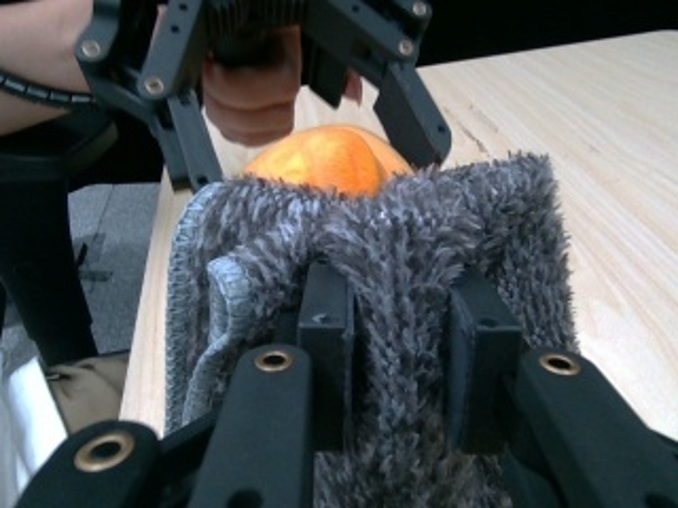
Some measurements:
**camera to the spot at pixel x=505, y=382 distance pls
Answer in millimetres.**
71 millimetres

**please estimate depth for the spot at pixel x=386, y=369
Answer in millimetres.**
79 millimetres

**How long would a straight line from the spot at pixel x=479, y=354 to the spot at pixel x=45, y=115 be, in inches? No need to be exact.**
15 inches

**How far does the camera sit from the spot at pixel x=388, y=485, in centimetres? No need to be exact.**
8 centimetres

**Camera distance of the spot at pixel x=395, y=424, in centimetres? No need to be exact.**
8 centimetres

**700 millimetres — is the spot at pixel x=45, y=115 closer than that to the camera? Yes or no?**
yes

